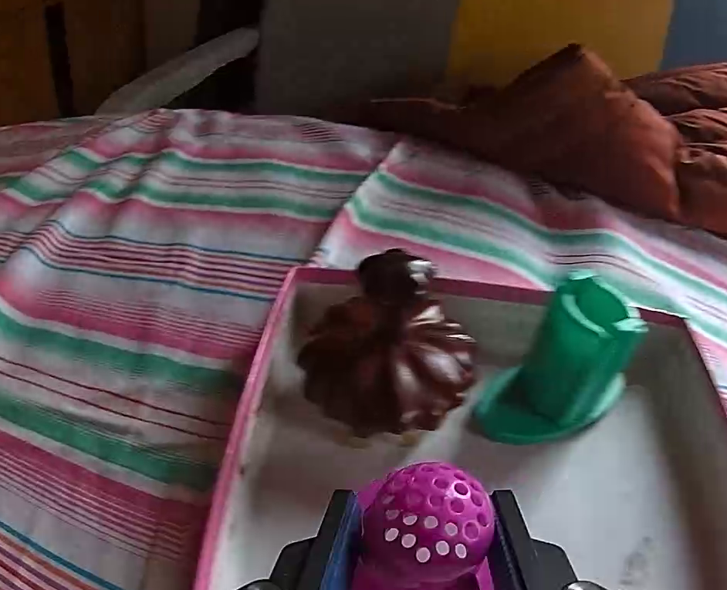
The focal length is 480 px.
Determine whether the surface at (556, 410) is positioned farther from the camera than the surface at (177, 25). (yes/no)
no
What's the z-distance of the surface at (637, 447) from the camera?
0.168 meters
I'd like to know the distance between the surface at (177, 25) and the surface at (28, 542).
1.361 meters
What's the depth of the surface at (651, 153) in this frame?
0.303 meters
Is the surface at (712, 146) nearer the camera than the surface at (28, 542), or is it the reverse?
the surface at (28, 542)
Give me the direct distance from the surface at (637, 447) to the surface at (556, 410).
0.044 meters
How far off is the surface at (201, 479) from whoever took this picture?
0.160 meters
